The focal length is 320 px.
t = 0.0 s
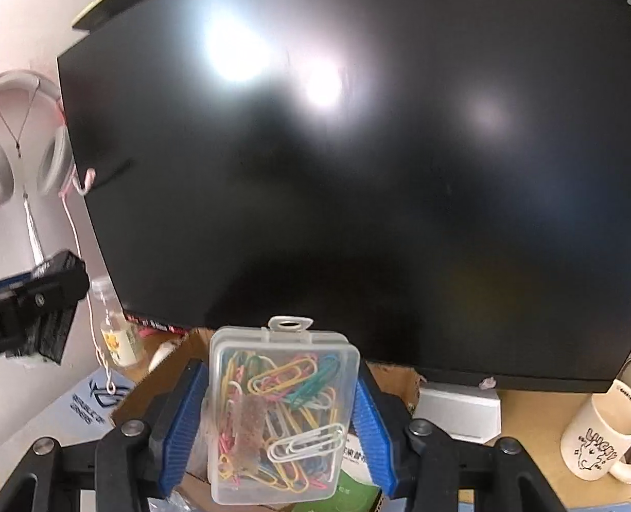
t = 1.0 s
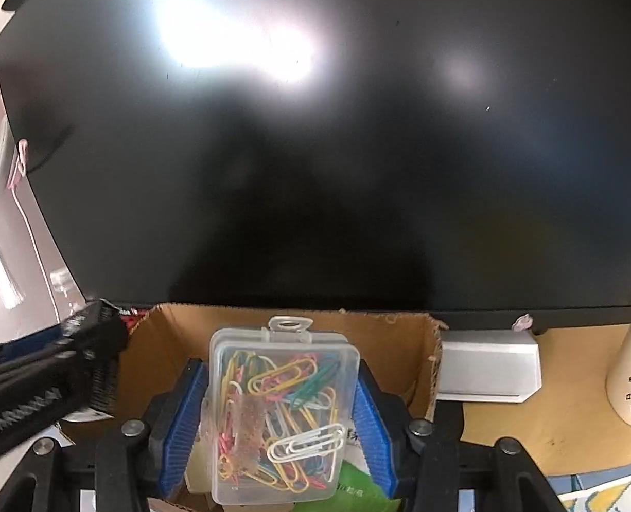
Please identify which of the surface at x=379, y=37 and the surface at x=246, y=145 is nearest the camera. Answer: The surface at x=379, y=37
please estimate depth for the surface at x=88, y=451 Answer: 5.4 centimetres
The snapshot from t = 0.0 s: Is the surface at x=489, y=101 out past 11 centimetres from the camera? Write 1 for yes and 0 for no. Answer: 1
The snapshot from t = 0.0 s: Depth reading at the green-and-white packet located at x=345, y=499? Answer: 16.9 centimetres
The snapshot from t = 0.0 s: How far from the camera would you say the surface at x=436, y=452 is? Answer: 6.3 centimetres
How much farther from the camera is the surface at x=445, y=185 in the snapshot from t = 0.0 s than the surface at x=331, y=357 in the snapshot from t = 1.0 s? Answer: 8.5 centimetres
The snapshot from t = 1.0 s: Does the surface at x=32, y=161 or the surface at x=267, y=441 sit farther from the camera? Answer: The surface at x=32, y=161
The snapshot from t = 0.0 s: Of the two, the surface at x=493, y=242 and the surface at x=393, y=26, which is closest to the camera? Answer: The surface at x=393, y=26
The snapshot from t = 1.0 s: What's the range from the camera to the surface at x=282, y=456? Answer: 9.6 centimetres
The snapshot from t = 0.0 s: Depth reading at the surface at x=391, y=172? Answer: 20.5 centimetres
